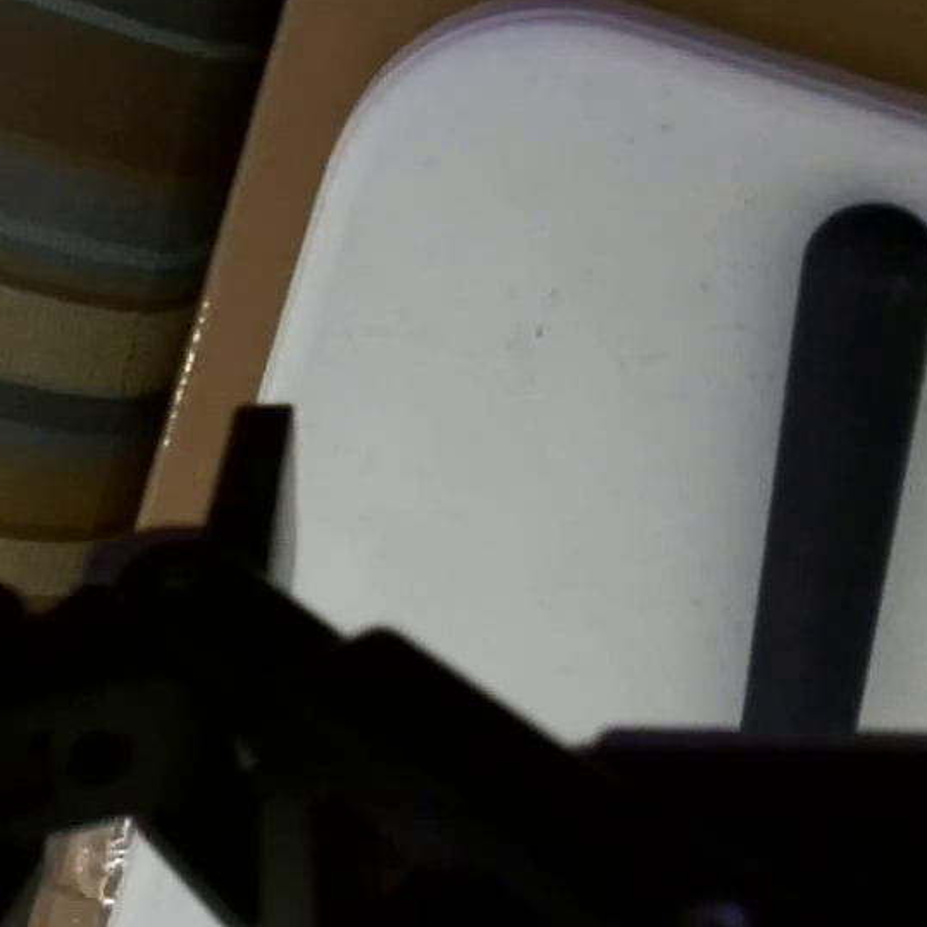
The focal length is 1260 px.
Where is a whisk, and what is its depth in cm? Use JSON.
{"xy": [843, 469], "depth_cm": 23.9}
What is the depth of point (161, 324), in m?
0.349
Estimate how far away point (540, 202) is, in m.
0.251
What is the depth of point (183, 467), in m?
0.322
